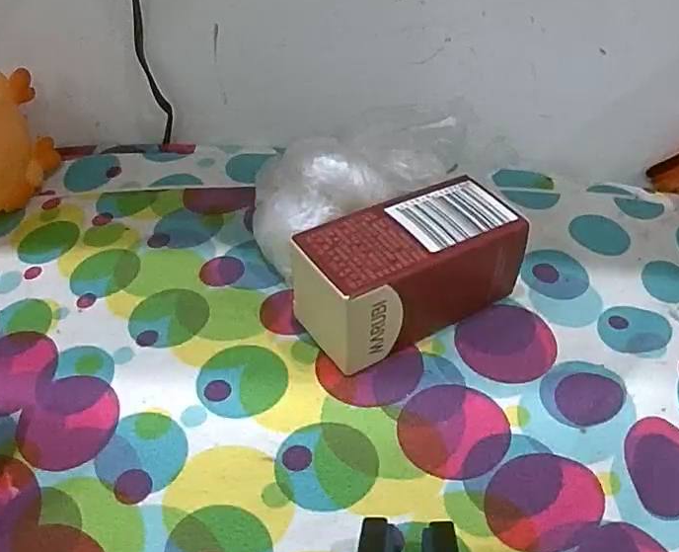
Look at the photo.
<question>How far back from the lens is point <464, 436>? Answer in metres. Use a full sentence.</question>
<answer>The distance between the lens and point <464, 436> is 0.144 metres.</answer>
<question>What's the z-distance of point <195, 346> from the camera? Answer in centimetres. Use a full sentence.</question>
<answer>The camera is separated from point <195, 346> by 16.7 centimetres.</answer>
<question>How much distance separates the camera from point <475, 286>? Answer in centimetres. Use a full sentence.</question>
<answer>Point <475, 286> appears at a camera distance of 16.7 centimetres.</answer>
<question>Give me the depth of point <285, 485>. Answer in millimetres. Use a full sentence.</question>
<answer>Point <285, 485> appears at a camera distance of 135 millimetres.</answer>
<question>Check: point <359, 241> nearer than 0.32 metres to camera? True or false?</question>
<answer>True.</answer>
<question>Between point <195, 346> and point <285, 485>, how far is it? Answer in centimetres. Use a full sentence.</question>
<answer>The actual distance between point <285, 485> and point <195, 346> is close to 5.2 centimetres.</answer>
